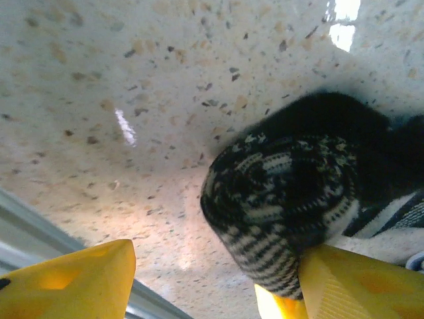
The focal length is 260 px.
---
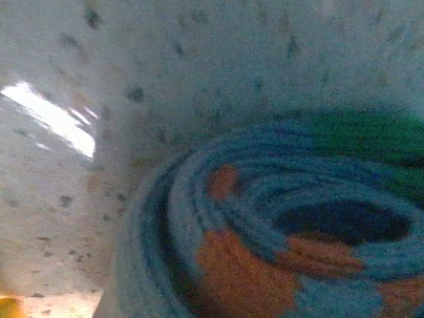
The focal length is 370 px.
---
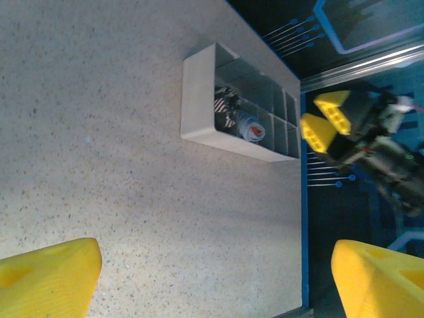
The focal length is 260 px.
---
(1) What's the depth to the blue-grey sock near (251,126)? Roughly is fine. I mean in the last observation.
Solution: 17 inches
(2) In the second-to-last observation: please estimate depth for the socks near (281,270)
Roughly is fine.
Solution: 2 inches
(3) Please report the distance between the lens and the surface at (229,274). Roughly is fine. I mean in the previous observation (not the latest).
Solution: 2 inches
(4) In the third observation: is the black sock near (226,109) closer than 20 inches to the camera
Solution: yes
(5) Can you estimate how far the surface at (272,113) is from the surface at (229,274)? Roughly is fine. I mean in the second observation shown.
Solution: 1 inch
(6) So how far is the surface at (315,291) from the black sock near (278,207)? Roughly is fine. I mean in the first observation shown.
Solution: 1 inch
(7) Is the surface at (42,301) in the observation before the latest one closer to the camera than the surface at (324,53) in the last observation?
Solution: yes
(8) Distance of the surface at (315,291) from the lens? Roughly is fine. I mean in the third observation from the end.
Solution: 3 inches
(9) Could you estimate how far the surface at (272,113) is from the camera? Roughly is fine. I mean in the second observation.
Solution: 3 inches
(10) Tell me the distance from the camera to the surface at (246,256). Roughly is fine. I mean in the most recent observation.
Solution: 21 inches
